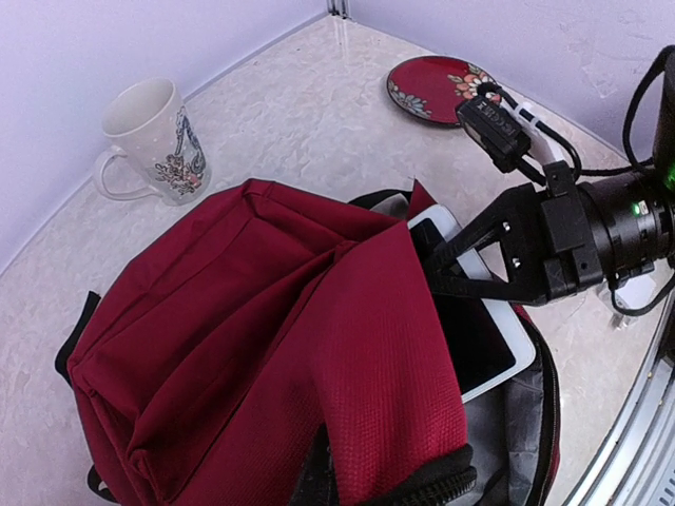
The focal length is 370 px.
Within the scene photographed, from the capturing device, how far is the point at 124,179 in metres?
0.430

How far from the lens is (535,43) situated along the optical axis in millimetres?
453

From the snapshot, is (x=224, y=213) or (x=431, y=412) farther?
(x=224, y=213)

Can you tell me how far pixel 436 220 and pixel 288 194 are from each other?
17.6cm

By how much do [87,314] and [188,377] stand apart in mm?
189

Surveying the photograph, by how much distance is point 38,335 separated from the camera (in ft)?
1.196

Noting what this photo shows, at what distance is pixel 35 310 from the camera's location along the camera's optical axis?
15.07 inches

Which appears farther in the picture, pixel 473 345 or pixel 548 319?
pixel 548 319

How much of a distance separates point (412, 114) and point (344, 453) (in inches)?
17.23

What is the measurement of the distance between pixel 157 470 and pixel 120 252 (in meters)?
0.268

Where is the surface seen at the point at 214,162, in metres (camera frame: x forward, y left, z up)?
(0.457, 0.161, 0.118)

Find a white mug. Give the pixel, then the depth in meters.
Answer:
(148, 141), 0.323 meters

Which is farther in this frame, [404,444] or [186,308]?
[186,308]

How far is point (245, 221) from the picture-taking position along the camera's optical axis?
36.4cm

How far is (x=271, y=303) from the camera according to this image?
313mm

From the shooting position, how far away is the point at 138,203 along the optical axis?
0.442 metres

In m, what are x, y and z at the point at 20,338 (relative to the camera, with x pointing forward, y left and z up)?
(0.364, 0.428, -0.115)

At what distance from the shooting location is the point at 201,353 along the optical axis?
0.290 meters

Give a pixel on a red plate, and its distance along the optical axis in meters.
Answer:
[438,89], 0.477 meters
